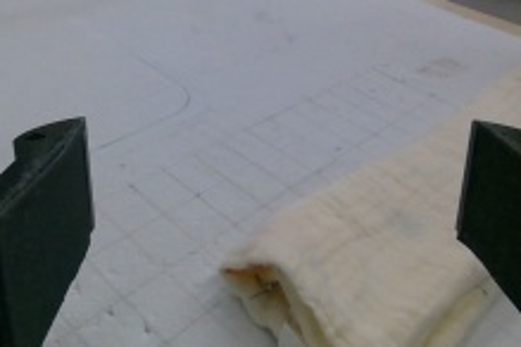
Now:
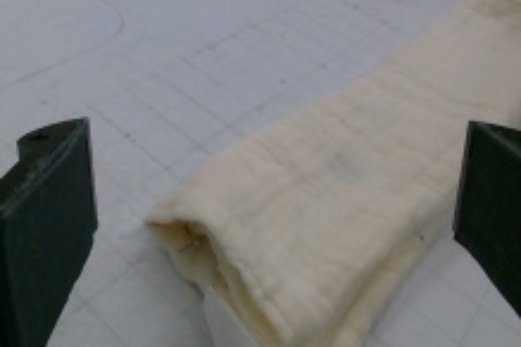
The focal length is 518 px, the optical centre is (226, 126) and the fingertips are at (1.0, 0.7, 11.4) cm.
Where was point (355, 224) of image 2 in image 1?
[418, 275]
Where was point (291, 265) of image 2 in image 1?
[358, 310]
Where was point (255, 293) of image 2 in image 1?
[328, 331]
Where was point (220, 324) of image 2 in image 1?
out of view
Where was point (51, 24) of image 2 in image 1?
[125, 100]
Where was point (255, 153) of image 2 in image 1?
[318, 208]
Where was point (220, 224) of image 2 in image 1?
[292, 266]
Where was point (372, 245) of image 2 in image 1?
[436, 294]
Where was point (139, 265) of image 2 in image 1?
[214, 310]
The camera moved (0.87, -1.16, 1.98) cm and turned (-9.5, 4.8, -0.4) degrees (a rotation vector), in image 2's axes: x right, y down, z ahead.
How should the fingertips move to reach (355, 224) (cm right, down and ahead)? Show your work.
In image 1: (418, 275)
Lens distortion: small
With the camera's turn undone = (418, 275) rotated by (9.5, -4.8, 0.4) degrees = (364, 184)
Shift in y = 184 - 224 = -40 px
Pixels from centre = 184 - 126 = 58 px
Depth = (focal length · move down - pixels from centre · move ahead) / shift = (518 · (-1.16) - 58 · 1.98) / (-40) = (-600.88 - 114.84) / (-40) = -715.72 / (-40) = 17.9 cm
Right of the camera = (x - centre x) · depth / focal length = (355 - 226) · 17.9 / 518 = 4.5 cm
Down from the camera = (y - centre y) · depth / focal length = (224 - 126) · 17.9 / 518 = 3.4 cm
Offset = (right, down, depth) - fingertips = (4.5, 3.4, 17.9) - (1.0, 0.7, 11.4) = (3.5, 2.7, 6.5) cm
Between the fingers? no
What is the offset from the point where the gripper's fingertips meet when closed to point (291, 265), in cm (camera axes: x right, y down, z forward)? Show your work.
In image 1: (358, 310)
Lens distortion: small
With the camera's turn undone = (358, 310) rotated by (9.5, -4.8, 0.4) degrees = (307, 216)
Shift in y = 216 - 265 = -49 px
Pixels from centre = 216 - 126 = 90 px
Depth = (focal length · move down - pixels from centre · move ahead) / shift = (518 · (-1.16) - 90 · 1.98) / (-49) = (-600.88 - 178.2) / (-49) = -779.08 / (-49) = 15.9 cm
Right of the camera = (x - centre x) · depth / focal length = (291 - 226) · 15.9 / 518 = 2.0 cm
Down from the camera = (y - centre y) · depth / focal length = (265 - 126) · 15.9 / 518 = 4.3 cm
Offset = (right, down, depth) - fingertips = (2.0, 4.3, 15.9) - (1.0, 0.7, 11.4) = (1.0, 3.6, 4.5) cm
Between the fingers? no
